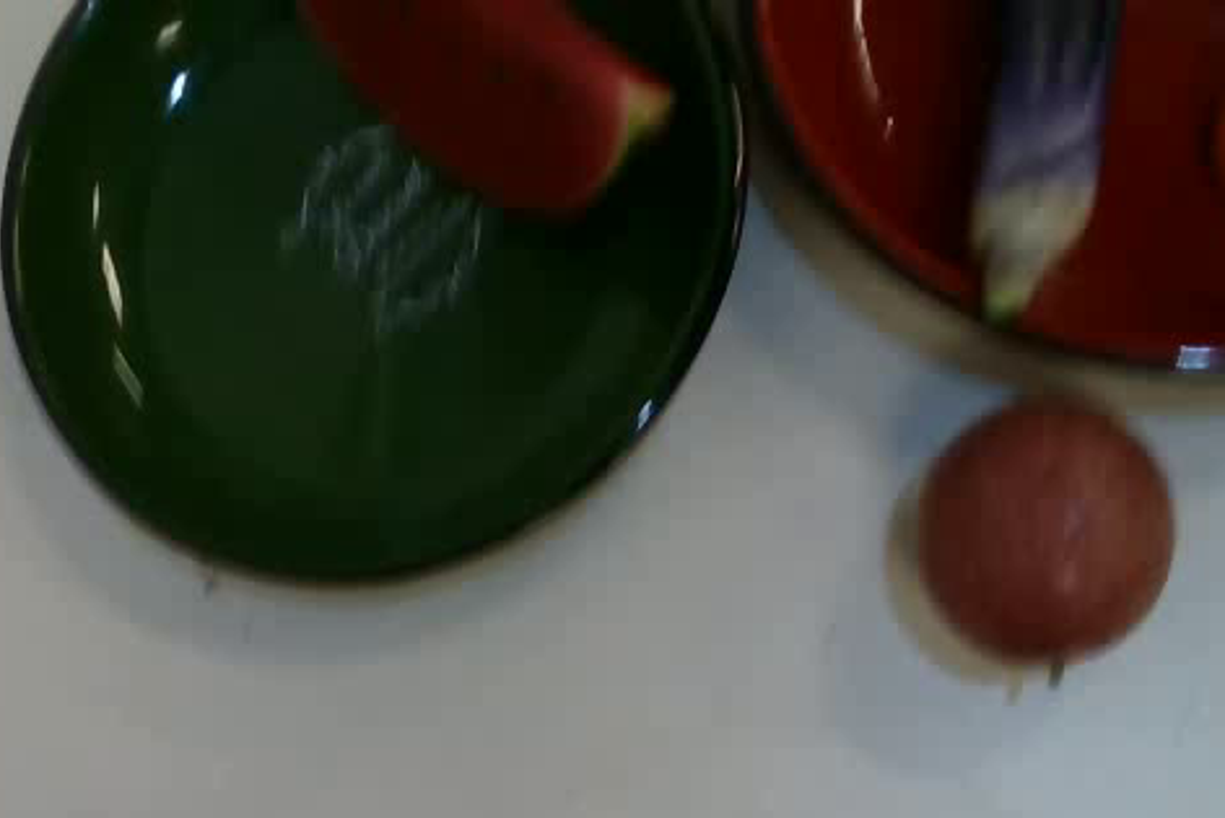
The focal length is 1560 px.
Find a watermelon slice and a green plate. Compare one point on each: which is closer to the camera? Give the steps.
Watermelon slice: at (504, 92), depth ≈ 41.8 cm
Green plate: at (330, 370), depth ≈ 48.4 cm
Depths: 41.8 < 48.4
Answer: watermelon slice
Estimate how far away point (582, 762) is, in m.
0.452
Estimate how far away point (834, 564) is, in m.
0.441
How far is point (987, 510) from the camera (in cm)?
38.2
